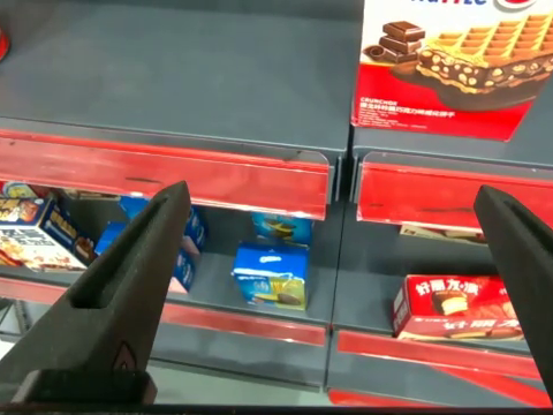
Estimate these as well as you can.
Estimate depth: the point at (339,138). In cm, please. approx. 22.6 cm
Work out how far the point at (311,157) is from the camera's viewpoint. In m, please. approx. 0.225 m
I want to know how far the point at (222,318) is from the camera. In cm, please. approx. 54.4 cm
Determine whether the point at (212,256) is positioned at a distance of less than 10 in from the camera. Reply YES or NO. NO
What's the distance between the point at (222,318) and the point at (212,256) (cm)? approx. 9.2 cm
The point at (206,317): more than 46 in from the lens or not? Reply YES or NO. NO
